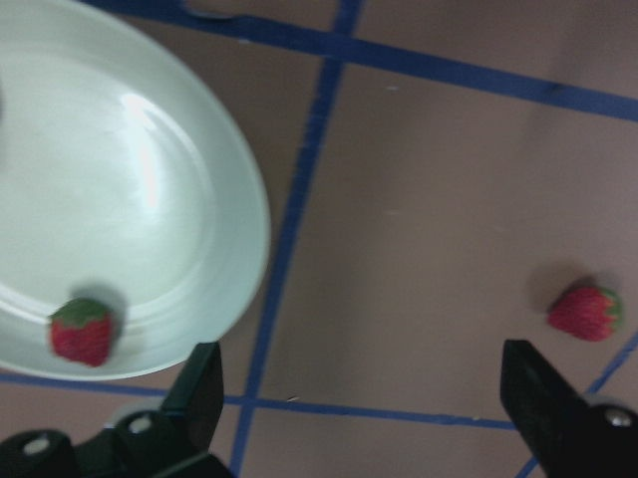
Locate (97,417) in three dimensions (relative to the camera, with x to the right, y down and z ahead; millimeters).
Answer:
(-129, 102, 263)

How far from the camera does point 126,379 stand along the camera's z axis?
0.252 m

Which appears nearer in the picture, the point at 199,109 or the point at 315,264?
the point at 199,109

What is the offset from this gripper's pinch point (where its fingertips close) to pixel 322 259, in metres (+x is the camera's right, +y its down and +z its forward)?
(-0.014, -0.028, 0.075)

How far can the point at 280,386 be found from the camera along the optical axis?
27.2 cm

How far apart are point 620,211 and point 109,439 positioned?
253 millimetres

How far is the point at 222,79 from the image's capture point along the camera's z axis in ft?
0.618

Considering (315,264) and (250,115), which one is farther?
(315,264)

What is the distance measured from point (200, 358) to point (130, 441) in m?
0.040

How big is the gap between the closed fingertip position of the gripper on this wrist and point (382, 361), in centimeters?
12.1

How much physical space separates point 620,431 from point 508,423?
0.809 ft

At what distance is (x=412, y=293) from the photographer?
251 millimetres

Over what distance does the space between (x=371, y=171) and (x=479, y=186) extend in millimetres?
55

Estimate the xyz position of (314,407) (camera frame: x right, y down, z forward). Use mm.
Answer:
(-7, 104, 284)

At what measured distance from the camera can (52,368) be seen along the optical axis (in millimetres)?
242

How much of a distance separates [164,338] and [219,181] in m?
0.092

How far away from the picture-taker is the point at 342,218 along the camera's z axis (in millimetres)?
225

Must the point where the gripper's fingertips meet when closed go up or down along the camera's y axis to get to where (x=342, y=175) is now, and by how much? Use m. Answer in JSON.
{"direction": "up", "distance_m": 0.067}

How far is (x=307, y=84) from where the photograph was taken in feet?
0.636

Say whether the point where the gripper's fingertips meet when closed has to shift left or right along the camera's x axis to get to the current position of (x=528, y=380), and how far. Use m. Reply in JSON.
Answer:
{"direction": "right", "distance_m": 0.041}

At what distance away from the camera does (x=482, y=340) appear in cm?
27.4

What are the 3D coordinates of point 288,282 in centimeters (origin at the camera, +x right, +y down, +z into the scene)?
(-1.9, 2.3, 23.8)

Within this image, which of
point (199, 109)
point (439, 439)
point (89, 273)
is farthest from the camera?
point (439, 439)

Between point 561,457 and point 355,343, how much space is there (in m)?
0.189

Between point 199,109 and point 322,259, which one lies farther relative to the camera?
point 322,259

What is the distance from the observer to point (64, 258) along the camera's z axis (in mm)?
217

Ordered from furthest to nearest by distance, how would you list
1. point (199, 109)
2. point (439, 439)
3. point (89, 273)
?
point (439, 439) → point (89, 273) → point (199, 109)
